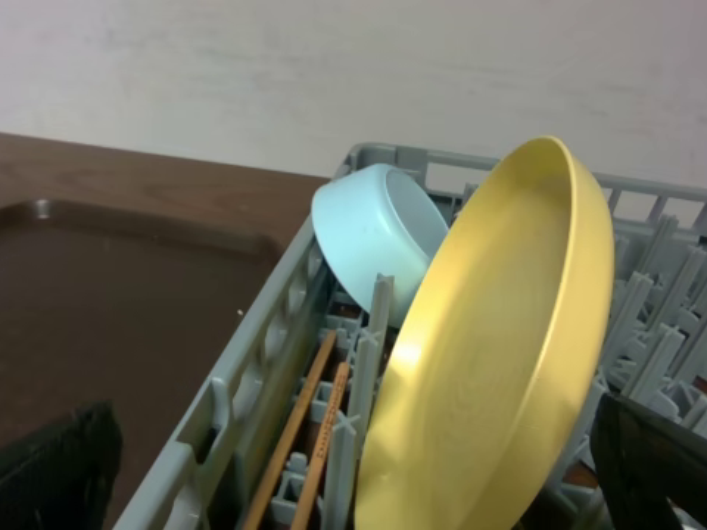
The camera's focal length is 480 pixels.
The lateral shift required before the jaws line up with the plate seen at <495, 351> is 6.9 cm right.
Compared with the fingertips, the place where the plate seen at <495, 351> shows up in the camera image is higher.
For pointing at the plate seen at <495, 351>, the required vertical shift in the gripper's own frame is down.
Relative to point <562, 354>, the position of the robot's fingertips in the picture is lower.
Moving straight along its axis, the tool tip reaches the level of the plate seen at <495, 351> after 11.4 cm.
